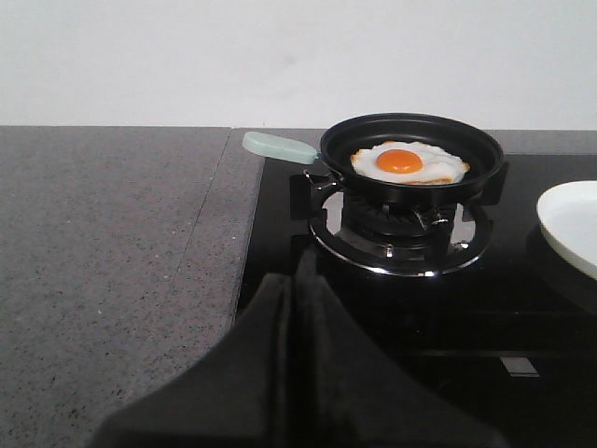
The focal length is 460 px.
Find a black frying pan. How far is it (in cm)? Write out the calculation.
Position in the image: (410, 194)
Edges: (252, 152), (501, 164)
Apparent span = √((501 - 252)² + (164 - 152)²) = 249 px
Actual span ≈ 21.0 cm
Depth = focal length × actual span / apparent span = 460 × 21.0 / 249 = 38.8 cm
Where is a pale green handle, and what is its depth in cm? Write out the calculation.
Position in the image: (278, 147)
Edges: (242, 140), (317, 156)
Apparent span = √((317 - 242)² + (156 - 140)²) = 77 px
Actual span ≈ 6.4 cm
Depth = focal length × actual span / apparent span = 460 × 6.4 / 77 = 38.2 cm
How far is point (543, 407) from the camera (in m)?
0.29
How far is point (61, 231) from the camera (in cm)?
46.0
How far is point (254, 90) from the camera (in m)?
0.68
